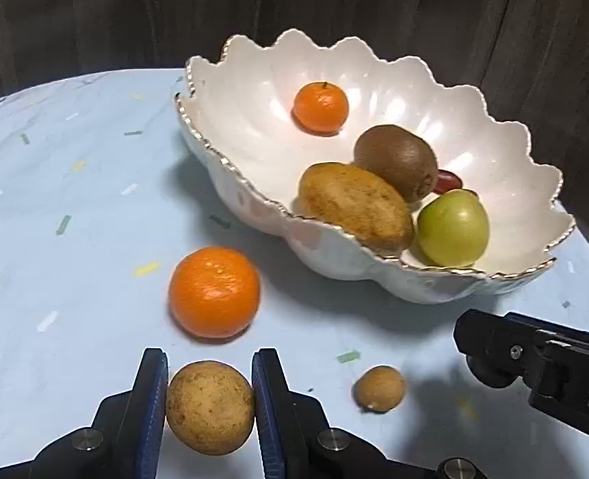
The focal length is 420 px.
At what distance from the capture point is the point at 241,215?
0.214 m

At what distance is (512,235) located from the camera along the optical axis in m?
0.271

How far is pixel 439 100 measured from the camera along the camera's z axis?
364mm

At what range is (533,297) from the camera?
269mm

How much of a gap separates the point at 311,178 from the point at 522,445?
19.6 centimetres

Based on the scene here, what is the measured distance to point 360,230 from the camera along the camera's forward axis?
0.787 feet

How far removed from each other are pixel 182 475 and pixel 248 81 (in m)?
0.283

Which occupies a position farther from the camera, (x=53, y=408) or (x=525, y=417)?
(x=525, y=417)

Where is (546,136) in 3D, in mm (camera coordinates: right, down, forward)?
(326, -128, 452)

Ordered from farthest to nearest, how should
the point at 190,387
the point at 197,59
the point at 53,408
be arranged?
the point at 197,59 > the point at 53,408 > the point at 190,387

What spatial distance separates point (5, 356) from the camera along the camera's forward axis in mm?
159

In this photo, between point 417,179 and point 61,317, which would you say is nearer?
point 61,317

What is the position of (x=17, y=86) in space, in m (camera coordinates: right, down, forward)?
(-0.314, -0.186, 0.390)

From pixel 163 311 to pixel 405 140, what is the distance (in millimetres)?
185

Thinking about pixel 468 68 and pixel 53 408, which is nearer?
pixel 53 408

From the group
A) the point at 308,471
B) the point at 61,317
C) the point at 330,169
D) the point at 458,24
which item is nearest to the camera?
the point at 308,471

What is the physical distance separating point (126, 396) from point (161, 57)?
56.7 centimetres

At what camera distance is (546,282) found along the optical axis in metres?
0.284

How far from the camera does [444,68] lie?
50.4 centimetres

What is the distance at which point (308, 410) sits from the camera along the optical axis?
89 mm

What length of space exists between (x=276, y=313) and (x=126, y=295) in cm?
7.9

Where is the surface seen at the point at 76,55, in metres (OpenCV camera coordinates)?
(-0.258, -0.233, 0.432)

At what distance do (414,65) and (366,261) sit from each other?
0.270m
